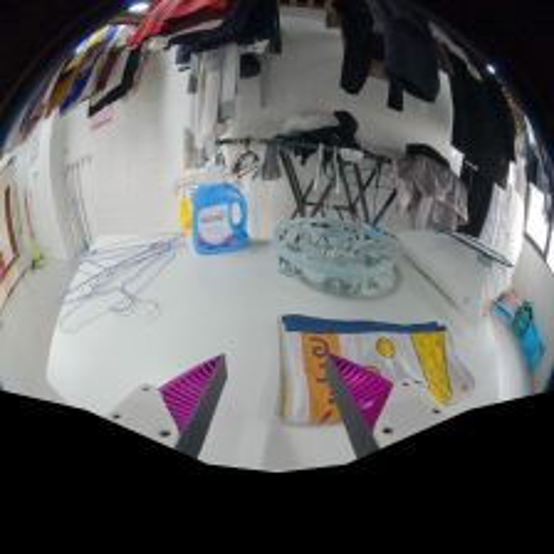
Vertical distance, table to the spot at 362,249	4 cm
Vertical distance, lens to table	28 cm
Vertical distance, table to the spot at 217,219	9 cm
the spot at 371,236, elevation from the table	6 cm
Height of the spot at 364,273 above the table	6 cm
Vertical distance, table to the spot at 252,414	0 cm
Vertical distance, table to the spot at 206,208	13 cm
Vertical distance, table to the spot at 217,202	14 cm
